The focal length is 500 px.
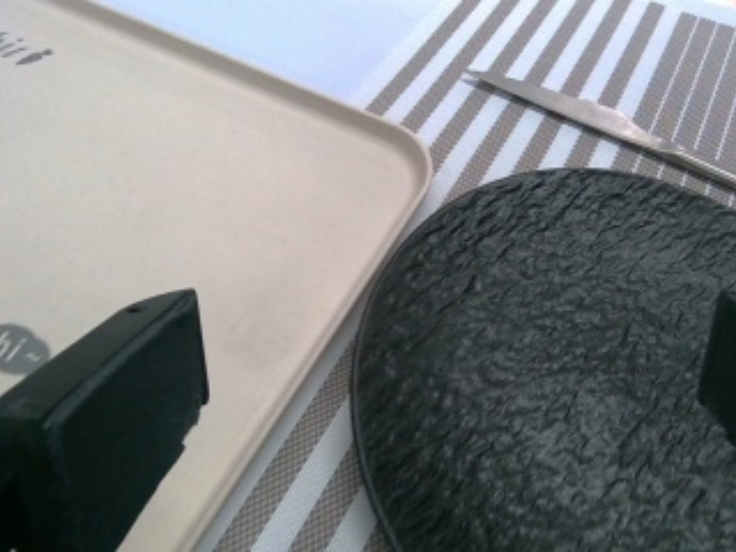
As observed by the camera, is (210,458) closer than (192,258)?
Yes

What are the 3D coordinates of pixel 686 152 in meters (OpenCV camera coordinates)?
(0.172, -0.067, 0.257)

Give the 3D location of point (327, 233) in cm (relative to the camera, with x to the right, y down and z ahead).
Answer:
(-1.9, -2.0, 24.1)

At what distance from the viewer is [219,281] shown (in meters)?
0.230

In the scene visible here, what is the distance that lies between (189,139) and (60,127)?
71mm

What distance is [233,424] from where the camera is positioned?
19.7cm

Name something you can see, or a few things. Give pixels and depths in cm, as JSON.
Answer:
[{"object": "plate", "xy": [560, 369], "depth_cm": 19.4}, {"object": "tray", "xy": [148, 231], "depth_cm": 24.5}, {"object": "placemat", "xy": [654, 79], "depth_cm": 29.6}]

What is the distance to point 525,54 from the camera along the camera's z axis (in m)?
0.310

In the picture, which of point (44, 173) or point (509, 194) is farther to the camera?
point (44, 173)

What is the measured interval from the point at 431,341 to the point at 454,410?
0.092ft

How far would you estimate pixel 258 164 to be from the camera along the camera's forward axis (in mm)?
264

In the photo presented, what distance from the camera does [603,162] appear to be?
0.262 meters

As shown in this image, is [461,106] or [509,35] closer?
[461,106]

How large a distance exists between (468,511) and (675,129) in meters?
0.243

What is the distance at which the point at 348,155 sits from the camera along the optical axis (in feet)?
0.870

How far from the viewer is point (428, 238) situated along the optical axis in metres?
0.214

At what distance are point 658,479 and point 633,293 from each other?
76 millimetres

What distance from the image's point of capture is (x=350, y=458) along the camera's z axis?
0.626 ft
